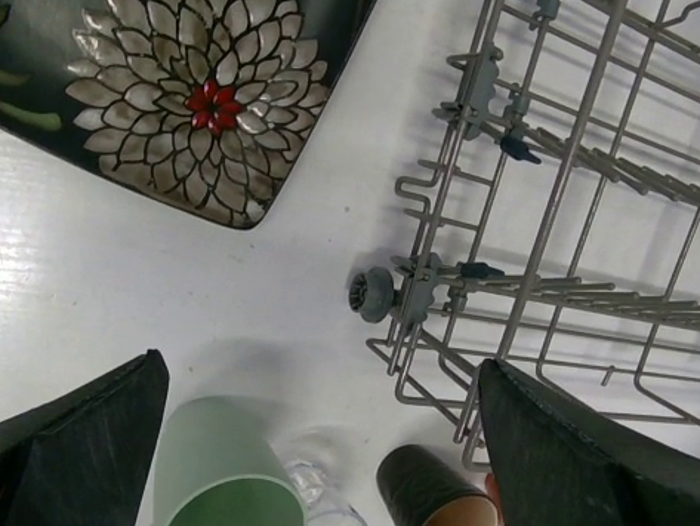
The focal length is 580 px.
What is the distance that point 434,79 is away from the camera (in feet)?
1.228

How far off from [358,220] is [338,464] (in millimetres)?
187

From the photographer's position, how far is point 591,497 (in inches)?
3.18

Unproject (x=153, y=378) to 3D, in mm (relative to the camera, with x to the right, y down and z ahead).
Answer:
(-48, 28, 138)

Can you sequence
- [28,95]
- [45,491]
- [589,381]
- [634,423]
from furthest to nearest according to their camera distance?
[634,423], [589,381], [28,95], [45,491]

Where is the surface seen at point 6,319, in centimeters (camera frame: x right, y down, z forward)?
(-19.0, 3.1, 31.5)

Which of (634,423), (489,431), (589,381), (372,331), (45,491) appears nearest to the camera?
(45,491)

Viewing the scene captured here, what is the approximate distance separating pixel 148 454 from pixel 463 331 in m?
0.334

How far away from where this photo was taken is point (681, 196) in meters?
0.468

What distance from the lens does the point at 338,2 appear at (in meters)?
0.323

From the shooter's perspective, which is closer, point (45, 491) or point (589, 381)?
point (45, 491)

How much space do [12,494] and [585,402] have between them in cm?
52.1

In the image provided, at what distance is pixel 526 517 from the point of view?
11.0 centimetres

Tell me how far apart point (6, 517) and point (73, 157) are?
9.57 inches

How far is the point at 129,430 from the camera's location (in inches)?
4.80

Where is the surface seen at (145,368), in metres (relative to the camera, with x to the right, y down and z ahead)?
(-0.048, 0.025, 0.134)

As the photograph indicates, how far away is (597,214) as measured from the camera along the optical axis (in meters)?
0.454

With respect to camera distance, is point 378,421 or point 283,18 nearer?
point 283,18

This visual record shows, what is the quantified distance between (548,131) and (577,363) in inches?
8.14

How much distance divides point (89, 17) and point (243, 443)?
9.07 inches

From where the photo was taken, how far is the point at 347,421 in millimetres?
421

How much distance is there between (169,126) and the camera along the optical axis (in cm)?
31.1

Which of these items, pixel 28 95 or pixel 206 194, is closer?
pixel 28 95
